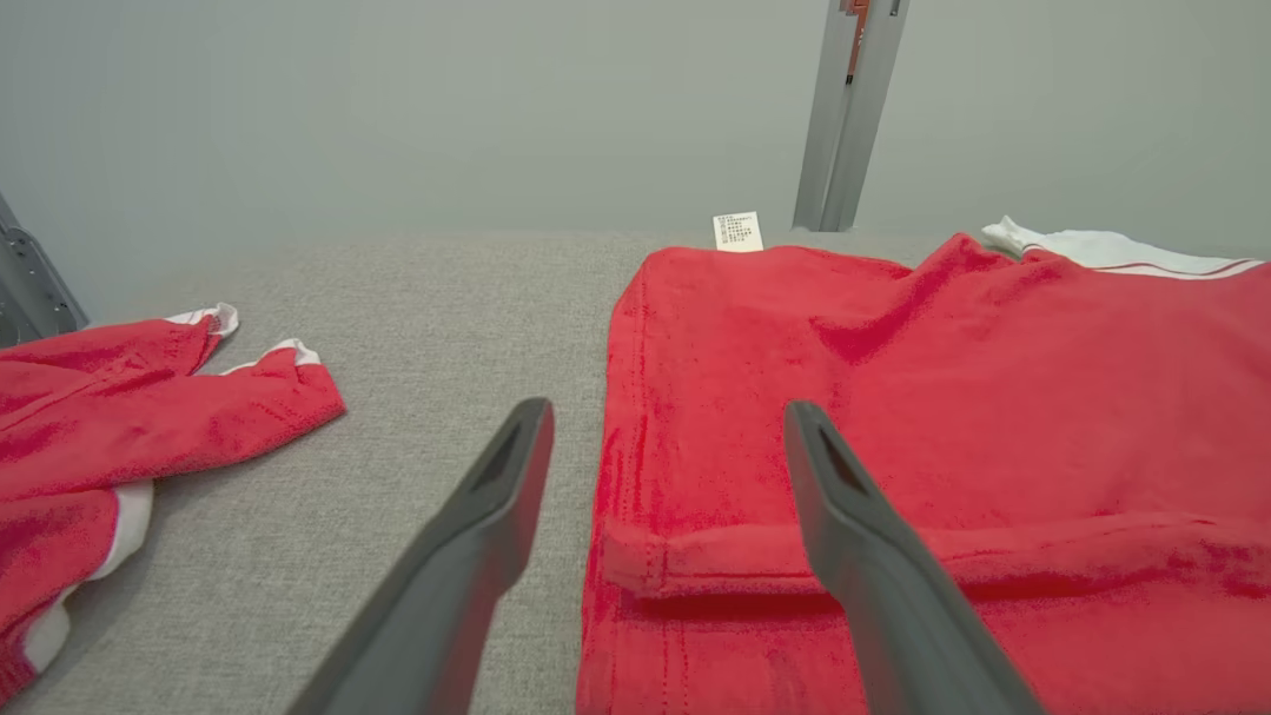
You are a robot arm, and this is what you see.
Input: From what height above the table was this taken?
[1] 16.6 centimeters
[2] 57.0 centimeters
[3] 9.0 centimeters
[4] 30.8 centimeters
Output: 1
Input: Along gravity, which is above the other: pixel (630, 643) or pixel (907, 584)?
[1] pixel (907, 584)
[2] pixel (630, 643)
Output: 1
